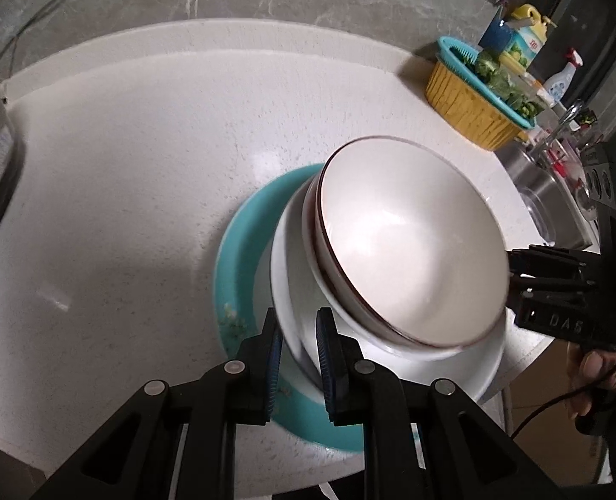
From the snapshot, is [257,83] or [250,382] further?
[257,83]

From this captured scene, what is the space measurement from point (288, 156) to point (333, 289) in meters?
0.229

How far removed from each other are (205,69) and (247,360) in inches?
19.63

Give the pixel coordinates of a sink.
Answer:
[549, 207]

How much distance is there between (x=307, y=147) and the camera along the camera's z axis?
328 mm

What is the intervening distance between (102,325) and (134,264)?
65 mm

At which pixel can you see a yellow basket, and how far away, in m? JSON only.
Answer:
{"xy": [473, 101], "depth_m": 0.429}

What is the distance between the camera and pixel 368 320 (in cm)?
12.3

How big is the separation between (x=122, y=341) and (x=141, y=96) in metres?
0.373

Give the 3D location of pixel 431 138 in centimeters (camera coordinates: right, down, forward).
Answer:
(24.4, -21.9, 44.5)

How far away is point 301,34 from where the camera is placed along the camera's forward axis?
1.432ft

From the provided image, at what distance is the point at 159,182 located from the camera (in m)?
0.252

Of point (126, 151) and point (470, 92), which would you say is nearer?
point (126, 151)

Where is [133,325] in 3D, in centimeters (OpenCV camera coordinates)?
(-14.7, 6.4, 18.0)

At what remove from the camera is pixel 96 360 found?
0.501ft

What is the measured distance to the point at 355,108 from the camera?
1.356 ft

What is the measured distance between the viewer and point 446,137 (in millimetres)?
473

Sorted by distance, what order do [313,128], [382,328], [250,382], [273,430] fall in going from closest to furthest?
[250,382] → [382,328] → [273,430] → [313,128]

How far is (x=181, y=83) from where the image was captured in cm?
34.2
